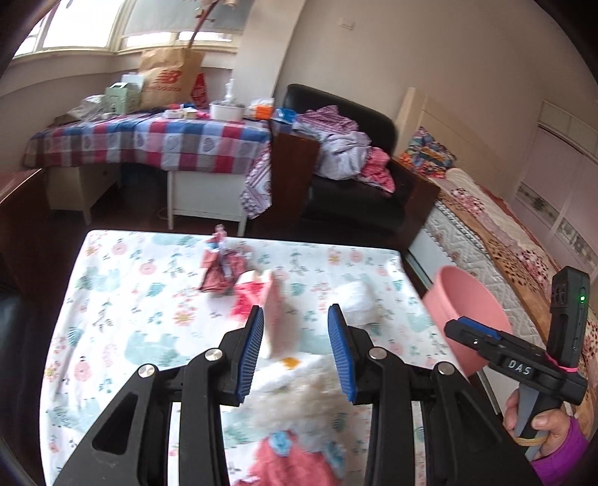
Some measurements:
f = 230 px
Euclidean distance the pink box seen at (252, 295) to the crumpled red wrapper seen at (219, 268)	2.2 inches
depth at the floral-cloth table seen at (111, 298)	7.6 inches
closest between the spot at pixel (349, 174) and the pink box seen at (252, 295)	the pink box seen at (252, 295)
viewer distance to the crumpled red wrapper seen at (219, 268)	9.9 inches
